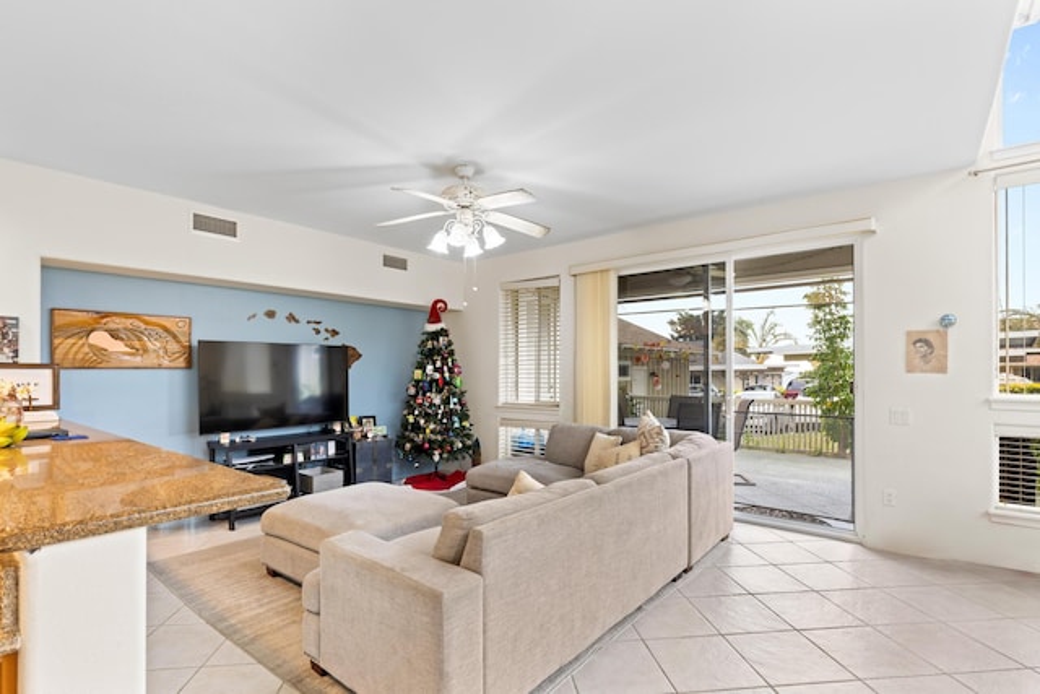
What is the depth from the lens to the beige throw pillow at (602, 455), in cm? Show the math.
Edges: (602, 432), (587, 474)
Physical size across the line of sight ≈ 36.8 cm
Apparent size = √((602 − 587)² + (474 − 432)²) = 45 px
Focal length ≈ 500 px
Distance from the camera = focal length × physical size / apparent size = 500 × 36.8 / 45 = 408.9 cm
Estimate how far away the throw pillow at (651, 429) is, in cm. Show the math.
Edges: (649, 410), (649, 453)
Physical size across the line of sight ≈ 32.2 cm
Apparent size = 453 − 410 = 43 px
Distance from the camera = focal length × physical size / apparent size = 500 × 32.2 / 43 = 374.4 cm
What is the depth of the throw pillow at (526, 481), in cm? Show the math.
Edges: (518, 472), (542, 489)
Physical size across the line of sight ≈ 14.9 cm
Apparent size = √((542 − 518)² + (489 − 472)²) = 29 px
Distance from the camera = focal length × physical size / apparent size = 500 × 14.9 / 29 = 256.9 cm
